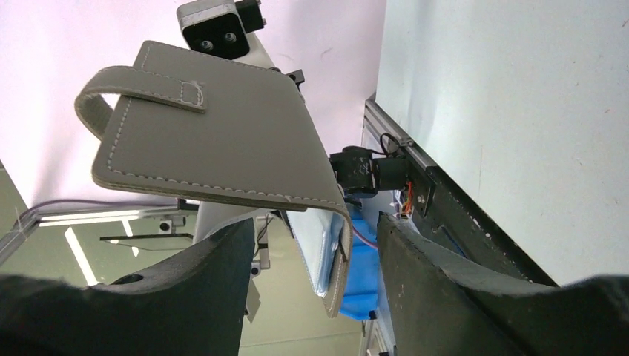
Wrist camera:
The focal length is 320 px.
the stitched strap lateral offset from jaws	Left 0.078 m.
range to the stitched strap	0.130 m.
